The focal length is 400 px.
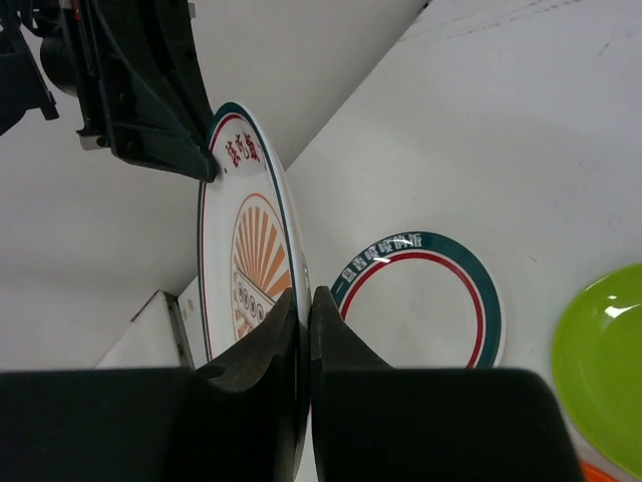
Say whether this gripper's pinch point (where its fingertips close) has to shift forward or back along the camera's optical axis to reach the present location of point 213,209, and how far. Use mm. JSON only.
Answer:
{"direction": "forward", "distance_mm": 86}

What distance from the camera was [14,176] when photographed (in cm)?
53.2

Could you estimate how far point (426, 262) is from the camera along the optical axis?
0.410 meters

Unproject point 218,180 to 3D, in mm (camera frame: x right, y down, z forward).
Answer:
(-59, -36, 223)

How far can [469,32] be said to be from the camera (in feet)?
1.682

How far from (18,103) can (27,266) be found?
44.7 cm

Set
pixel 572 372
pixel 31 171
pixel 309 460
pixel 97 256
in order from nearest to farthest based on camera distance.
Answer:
pixel 309 460, pixel 572 372, pixel 31 171, pixel 97 256

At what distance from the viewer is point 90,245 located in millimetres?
636

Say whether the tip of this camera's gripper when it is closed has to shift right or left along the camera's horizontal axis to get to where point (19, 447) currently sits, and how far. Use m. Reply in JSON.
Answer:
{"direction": "left", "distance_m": 0.018}

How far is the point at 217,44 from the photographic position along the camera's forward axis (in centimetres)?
54.6

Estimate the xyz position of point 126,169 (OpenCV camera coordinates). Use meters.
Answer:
(-0.293, -0.111, 0.588)

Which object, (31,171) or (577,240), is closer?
(577,240)

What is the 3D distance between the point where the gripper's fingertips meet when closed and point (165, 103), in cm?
14.7

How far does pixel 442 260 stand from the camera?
39.6 centimetres

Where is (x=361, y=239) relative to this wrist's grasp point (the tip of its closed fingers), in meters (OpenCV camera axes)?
(0.052, -0.024, 0.336)

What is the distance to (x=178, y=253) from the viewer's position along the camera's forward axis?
28.18 inches

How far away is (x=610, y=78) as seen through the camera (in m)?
0.370

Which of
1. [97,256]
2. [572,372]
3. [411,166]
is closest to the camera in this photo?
[572,372]

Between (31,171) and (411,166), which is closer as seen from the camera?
(411,166)

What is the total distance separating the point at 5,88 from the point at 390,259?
0.356 m

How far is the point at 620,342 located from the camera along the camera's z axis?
28.2 centimetres

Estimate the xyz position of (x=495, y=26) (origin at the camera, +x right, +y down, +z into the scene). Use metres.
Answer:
(0.215, -0.271, 0.489)

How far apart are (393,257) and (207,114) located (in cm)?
26.4

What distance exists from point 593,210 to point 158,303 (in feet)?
2.231

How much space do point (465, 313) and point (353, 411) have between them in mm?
362

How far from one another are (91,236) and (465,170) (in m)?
0.564
